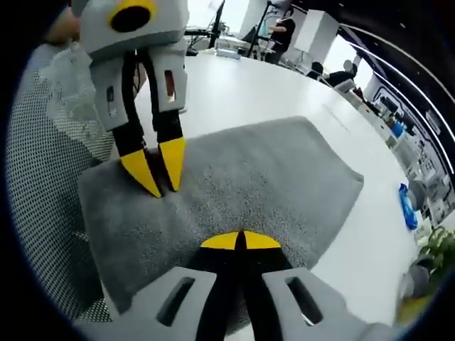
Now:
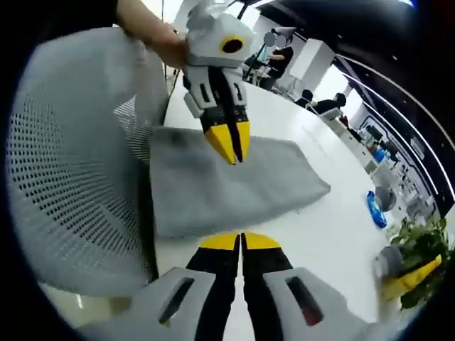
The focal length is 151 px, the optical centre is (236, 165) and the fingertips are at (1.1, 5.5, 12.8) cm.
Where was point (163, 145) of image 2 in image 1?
[97, 184]
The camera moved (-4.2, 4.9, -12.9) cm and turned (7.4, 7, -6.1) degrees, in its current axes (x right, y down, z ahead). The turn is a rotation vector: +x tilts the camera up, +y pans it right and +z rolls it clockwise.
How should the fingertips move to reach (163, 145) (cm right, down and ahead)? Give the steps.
Match in image 1: (97, 184)
Lens distortion: too large to triangulate
Depth by eye ≈ 20.7 cm
Right of the camera ≈ -11.0 cm
Down from the camera ≈ -3.1 cm
From the fingertips = (right, down, depth) − fingertips = (-11.0, -3.1, 20.7) − (1.1, 5.5, 12.8) = (-12.1, -8.6, 7.9) cm
Between the fingers? no
